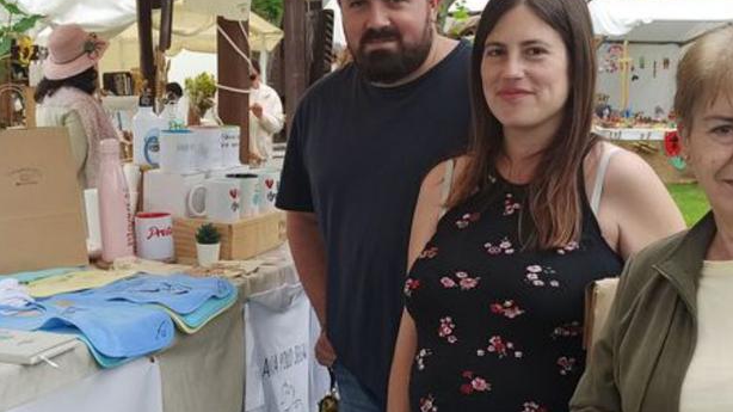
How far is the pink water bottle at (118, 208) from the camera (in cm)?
283.4
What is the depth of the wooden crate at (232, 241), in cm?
296.3
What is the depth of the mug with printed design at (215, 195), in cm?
295.5
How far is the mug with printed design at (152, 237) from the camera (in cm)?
292.0
